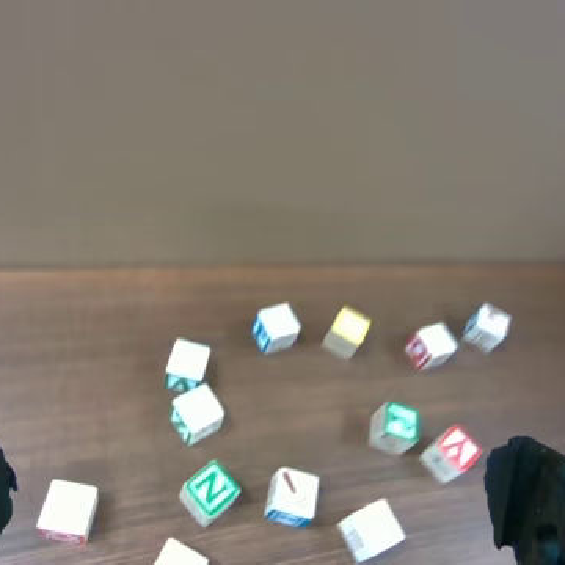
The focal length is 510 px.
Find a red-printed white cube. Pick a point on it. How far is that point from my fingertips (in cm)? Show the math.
Where the fingertips would meet: at (251, 464), depth ~ 9.5 cm
Red-printed white cube: at (452, 454), depth ~ 40.6 cm
Ahead = object depth - fingertip depth = 40.6 - 9.5 = 31.1 cm
Right of the fingertips ~ 15.8 cm
Down from the fingertips ~ 10.3 cm
Total distance = sqrt(ahead**2 + right**2 + down**2) = sqrt(31.1**2 + 15.8**2 + 10.3**2) = 36.4 cm
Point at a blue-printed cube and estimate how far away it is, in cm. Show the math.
Location: (275, 327)
Opposite edges: (253, 335), (297, 320)
Span in the image = sqrt((297 - 253)**2 + (335 - 320)**2) = 46 px
Physical span ~ 4.2 cm
Distance from the camera = focal length * physical span / span in the image = 510 * 4.2 / 46 = 46.6 cm
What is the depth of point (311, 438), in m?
0.421
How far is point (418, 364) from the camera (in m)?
0.486
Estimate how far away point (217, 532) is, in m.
0.362
